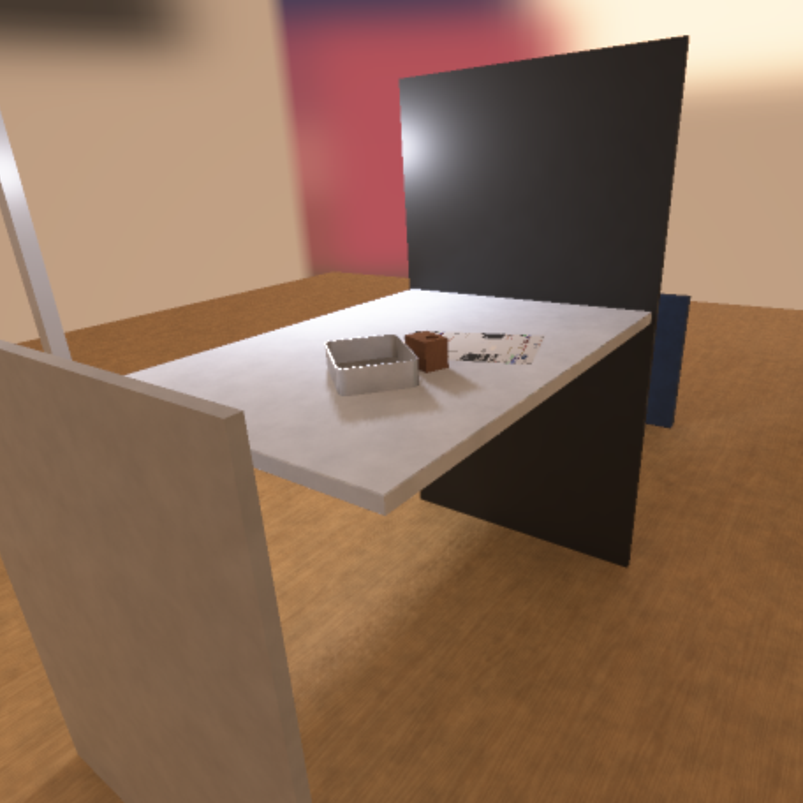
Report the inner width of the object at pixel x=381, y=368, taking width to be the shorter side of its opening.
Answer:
About 14 centimetres.
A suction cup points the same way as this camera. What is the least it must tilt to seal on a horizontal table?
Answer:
About 69 degrees.
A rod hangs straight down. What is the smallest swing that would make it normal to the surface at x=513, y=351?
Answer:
About 0 degrees.
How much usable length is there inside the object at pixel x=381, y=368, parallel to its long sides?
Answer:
About 19 centimetres.
